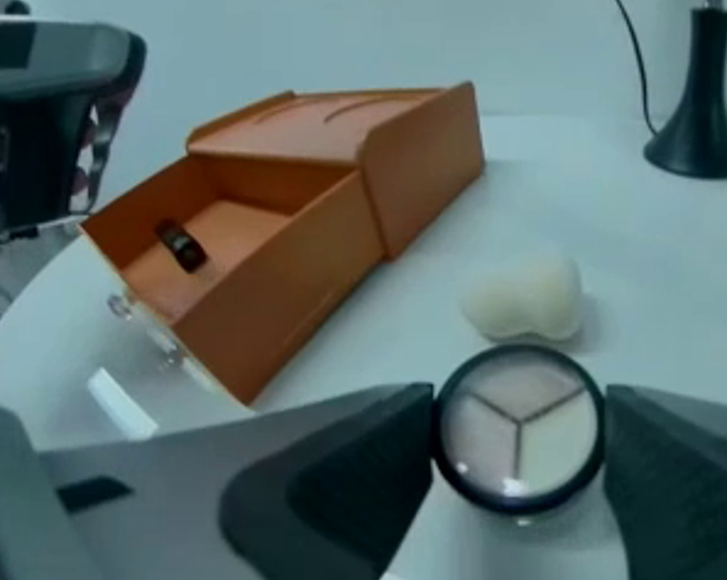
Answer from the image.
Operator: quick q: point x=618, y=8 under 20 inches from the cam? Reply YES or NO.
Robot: YES.
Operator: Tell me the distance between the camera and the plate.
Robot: This image doesn't seem to have a plate in it.
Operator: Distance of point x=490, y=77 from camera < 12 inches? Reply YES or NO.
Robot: NO.
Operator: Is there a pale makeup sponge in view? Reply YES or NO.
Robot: YES.
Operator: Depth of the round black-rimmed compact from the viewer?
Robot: 3.6 inches from the camera.
